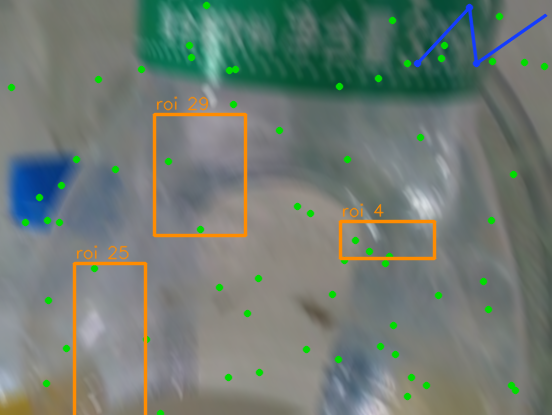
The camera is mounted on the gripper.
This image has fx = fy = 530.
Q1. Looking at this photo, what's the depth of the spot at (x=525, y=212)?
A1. 15.6 cm

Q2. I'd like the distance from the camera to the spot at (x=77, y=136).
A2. 23.3 cm

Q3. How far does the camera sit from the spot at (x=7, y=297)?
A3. 14.9 cm

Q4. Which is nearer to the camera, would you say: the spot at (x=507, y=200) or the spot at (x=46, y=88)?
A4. the spot at (x=507, y=200)

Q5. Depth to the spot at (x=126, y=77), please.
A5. 22.1 cm

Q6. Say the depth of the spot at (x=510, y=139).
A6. 15.5 cm

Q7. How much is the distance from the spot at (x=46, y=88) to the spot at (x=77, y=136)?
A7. 3.0 cm

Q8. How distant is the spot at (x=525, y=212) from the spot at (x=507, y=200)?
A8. 0.6 cm

